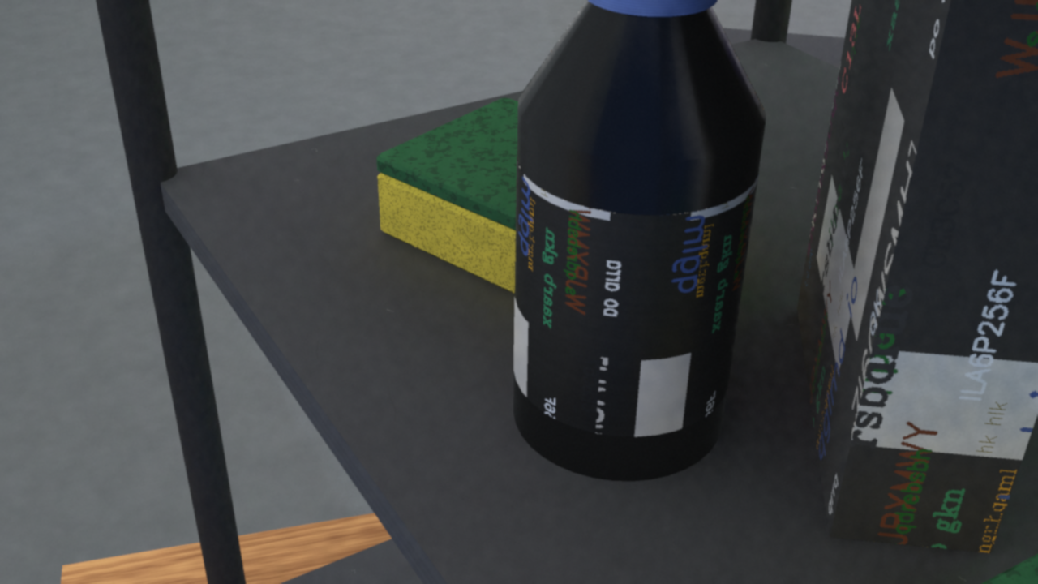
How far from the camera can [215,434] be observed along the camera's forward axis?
1.629 feet

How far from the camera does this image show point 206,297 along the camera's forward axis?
2.091 m

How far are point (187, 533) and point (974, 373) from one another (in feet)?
4.889

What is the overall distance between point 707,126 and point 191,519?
1.499 metres

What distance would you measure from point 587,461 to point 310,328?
104 millimetres

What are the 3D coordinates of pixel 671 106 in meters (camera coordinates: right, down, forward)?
(0.033, -0.039, 0.241)

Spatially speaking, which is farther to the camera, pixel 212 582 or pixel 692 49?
pixel 212 582

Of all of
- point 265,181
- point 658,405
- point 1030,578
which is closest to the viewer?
point 1030,578

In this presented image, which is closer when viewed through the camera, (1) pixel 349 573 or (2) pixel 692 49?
(2) pixel 692 49

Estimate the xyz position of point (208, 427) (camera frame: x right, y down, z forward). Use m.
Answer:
(-0.135, 0.059, 0.491)

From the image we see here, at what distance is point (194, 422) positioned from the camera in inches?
19.16

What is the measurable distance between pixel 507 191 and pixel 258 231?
0.095 m

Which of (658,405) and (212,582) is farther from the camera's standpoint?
(212,582)

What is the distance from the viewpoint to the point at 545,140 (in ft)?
0.823

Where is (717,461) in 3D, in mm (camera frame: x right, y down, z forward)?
(52, 45, 297)

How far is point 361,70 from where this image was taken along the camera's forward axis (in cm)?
303.0

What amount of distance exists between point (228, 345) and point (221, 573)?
1.475m

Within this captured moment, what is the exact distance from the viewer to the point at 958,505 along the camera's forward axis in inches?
10.38

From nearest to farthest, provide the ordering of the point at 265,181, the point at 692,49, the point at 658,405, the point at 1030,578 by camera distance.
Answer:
the point at 1030,578 → the point at 692,49 → the point at 658,405 → the point at 265,181

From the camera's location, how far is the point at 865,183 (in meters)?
0.265

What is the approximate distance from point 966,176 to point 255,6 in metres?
3.456

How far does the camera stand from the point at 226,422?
178.9cm

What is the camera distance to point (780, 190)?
1.402 feet
